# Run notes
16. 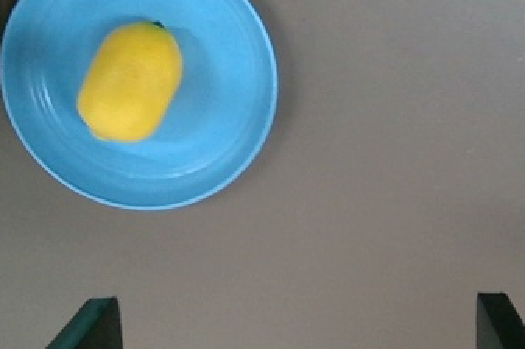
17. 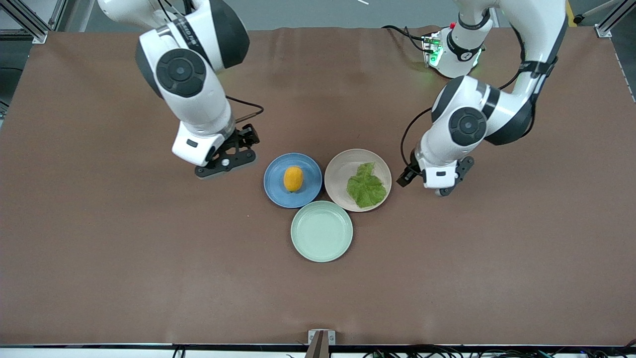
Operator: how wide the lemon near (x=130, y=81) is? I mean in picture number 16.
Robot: 5 cm
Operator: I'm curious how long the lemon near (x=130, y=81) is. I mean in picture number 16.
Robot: 9 cm
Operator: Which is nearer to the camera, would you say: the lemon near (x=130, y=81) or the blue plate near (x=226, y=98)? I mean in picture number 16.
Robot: the lemon
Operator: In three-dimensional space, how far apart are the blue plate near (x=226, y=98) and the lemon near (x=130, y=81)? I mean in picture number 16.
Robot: 8 cm
